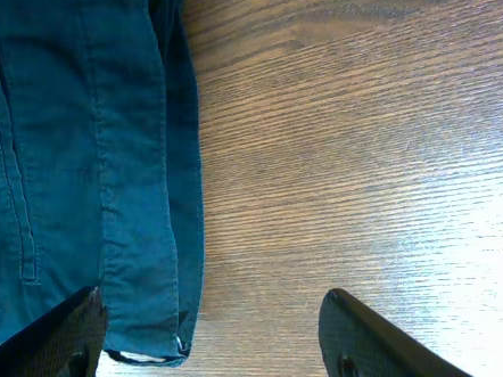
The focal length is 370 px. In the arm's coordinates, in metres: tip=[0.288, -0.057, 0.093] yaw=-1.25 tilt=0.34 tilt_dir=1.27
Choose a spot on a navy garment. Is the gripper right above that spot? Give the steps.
Navy garment: at (26, 187)
Spot straight below the gripper: (268, 193)
Offset right in the picture ≈ -0.140 m
Offset up in the picture ≈ -0.004 m
Picture right, in the arm's axes = (cos(yaw), sin(yaw)) = (cos(-1.25), sin(-1.25)) = (0.315, -0.949)
Picture up, in the arm's axes = (-sin(yaw), cos(yaw)) = (0.949, 0.315)
Move = offset right * picture right + offset up * picture up = -0.140 * (0.315, -0.949) + (-0.004) * (0.949, 0.315) = (-0.048, 0.132) m
New position = tip + move = (0.288, -0.057) + (-0.048, 0.132) = (0.240, 0.075) m
Distance to move = sqrt((-0.048)^2 + 0.132^2) = 0.140 m
Lined up (within 0.02 m)? 0.140 >= 0.02, so no
